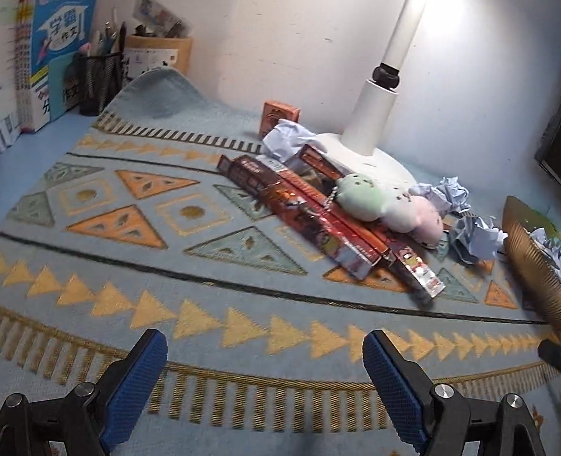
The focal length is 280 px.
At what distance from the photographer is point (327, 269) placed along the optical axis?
208 millimetres

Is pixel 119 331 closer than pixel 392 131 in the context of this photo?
Yes

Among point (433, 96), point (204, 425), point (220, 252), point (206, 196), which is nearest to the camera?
point (204, 425)

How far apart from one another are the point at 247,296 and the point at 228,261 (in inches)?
1.18

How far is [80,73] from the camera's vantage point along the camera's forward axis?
11.20 inches

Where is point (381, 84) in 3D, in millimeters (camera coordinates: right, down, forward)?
(132, -189, 310)

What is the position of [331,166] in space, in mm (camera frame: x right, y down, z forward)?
(50, -60, 264)

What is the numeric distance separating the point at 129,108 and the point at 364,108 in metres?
0.304

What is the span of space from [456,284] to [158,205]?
29.3 centimetres

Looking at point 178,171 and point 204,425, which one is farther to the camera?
point 178,171

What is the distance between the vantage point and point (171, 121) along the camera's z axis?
339mm

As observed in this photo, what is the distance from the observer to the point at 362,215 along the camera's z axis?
0.225 metres

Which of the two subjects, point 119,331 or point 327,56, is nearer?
point 119,331

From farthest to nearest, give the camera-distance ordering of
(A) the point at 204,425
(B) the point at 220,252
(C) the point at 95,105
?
1. (C) the point at 95,105
2. (B) the point at 220,252
3. (A) the point at 204,425

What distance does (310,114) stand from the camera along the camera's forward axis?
0.418 metres

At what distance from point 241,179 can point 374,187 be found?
120mm

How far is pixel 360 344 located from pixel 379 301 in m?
0.045

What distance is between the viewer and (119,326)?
0.130 meters

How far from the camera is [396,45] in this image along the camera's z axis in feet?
0.894

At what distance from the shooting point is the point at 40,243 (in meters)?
0.149

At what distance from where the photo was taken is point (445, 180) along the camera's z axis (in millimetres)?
370

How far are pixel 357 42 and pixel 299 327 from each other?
398 mm

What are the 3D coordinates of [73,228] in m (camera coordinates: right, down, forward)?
(-0.157, -0.004, 0.170)
